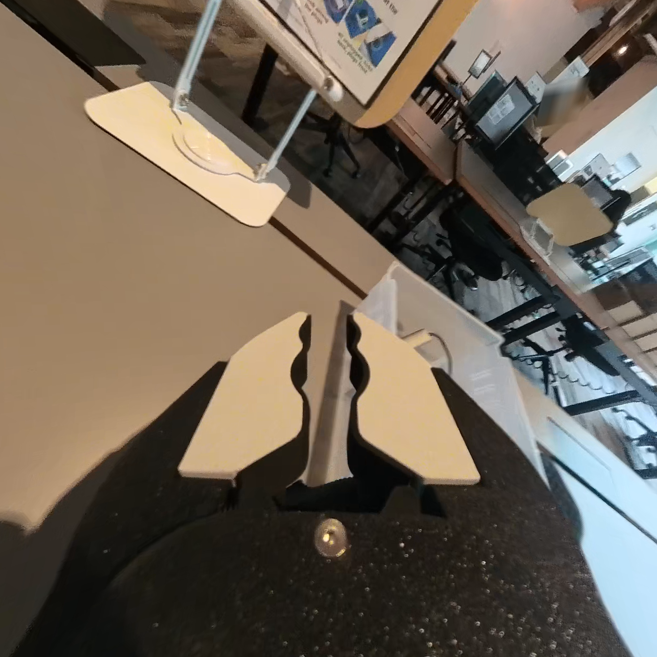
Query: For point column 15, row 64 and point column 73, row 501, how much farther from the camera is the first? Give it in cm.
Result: 12.7 cm
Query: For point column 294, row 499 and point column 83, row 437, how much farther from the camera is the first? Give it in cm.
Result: 5.6 cm
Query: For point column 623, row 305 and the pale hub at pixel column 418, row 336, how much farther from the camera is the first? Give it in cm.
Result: 142.7 cm
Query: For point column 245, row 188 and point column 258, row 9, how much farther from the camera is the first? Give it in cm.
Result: 10.5 cm
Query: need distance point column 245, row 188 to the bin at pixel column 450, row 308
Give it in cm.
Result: 33.0 cm
